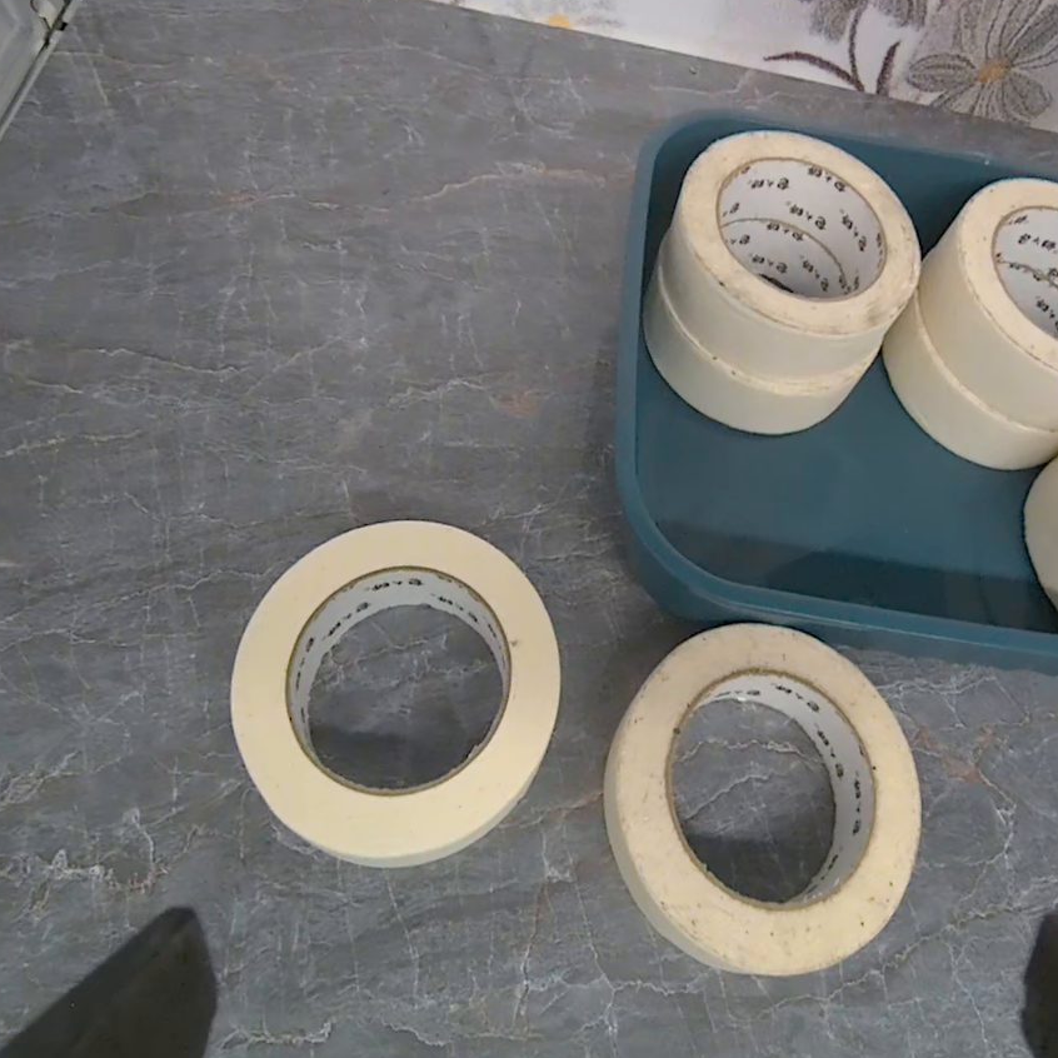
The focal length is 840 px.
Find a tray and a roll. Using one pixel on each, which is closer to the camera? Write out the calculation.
Tray: pixel (834, 532), depth ≈ 39.9 cm
Roll: pixel (409, 563), depth ≈ 32.4 cm
Comparison: 32.4 < 39.9
Answer: roll
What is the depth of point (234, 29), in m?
0.493
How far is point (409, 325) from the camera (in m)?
0.417
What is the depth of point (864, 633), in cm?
32.1
